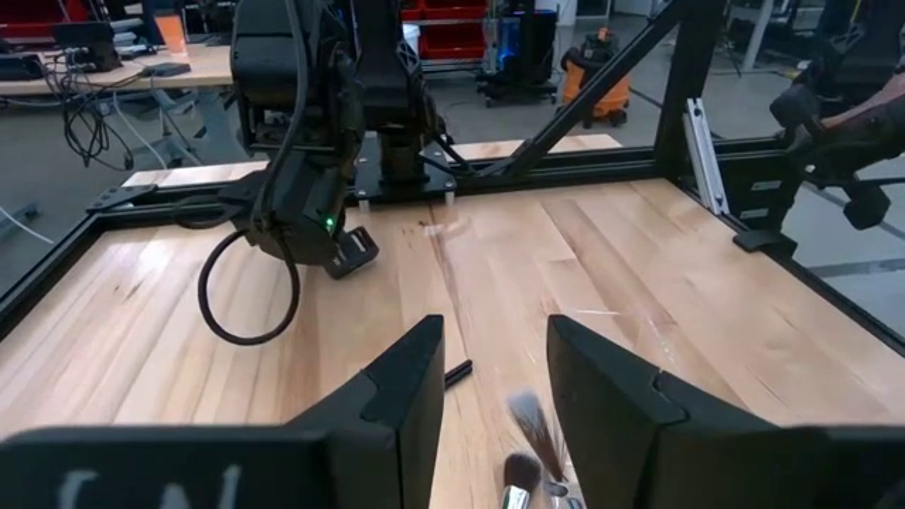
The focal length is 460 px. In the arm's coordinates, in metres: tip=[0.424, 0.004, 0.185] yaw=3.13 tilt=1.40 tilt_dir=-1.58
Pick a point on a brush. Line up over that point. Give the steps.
Brush: pixel (519, 467)
Spot straight below the gripper: below the picture
Offset right in the picture ~ 0.021 m
Offset up in the picture ~ 0.092 m
Picture right, in the arm's axes = (cos(yaw), sin(yaw)) = (cos(3.13), sin(3.13)) = (-1.000, 0.012)
Picture up, in the arm's axes = (-sin(yaw), cos(yaw)) = (-0.012, -1.000)
Move = offset right * picture right + offset up * picture up = 0.021 * (-1.000, 0.012) + 0.092 * (-0.012, -1.000) = (-0.022, -0.092) m
Target = tip + move = (0.424, 0.004) + (-0.022, -0.092) = (0.402, -0.088) m
Distance to move = sqrt((-0.022)**2 + (-0.092)**2) = 0.095 m
Lined up already (within 0.02 m)? 0.095 >= 0.02, so no
